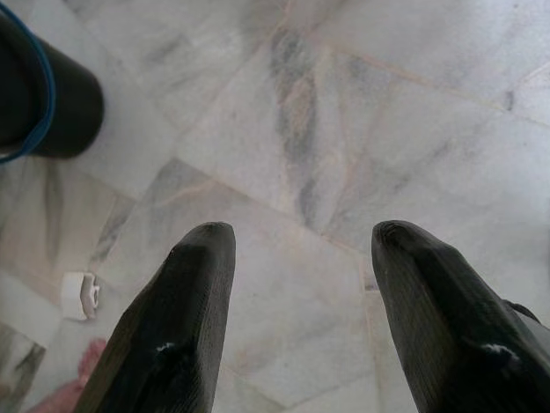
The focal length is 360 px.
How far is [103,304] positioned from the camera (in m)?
0.795

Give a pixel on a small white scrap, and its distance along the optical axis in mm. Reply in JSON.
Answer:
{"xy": [80, 295], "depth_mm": 786}

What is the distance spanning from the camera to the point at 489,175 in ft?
1.887

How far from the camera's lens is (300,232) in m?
0.665

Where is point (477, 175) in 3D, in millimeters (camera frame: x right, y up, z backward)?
(333, 50, -580)

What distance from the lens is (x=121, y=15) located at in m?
0.821

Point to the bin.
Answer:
(28,84)

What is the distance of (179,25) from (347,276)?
63.2 centimetres

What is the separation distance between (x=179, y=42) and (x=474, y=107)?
0.596 meters

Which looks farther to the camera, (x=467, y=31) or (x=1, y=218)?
(x=1, y=218)

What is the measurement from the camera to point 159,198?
2.493 ft

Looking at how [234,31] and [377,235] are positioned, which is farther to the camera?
[234,31]

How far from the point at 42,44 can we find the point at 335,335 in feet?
2.593

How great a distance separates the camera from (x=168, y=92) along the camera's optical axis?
0.768 meters

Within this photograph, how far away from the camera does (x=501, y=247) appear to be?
1.854ft

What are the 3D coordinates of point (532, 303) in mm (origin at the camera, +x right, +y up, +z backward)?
(403, -152, -550)

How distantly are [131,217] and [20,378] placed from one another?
1.646ft

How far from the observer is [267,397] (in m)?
0.676
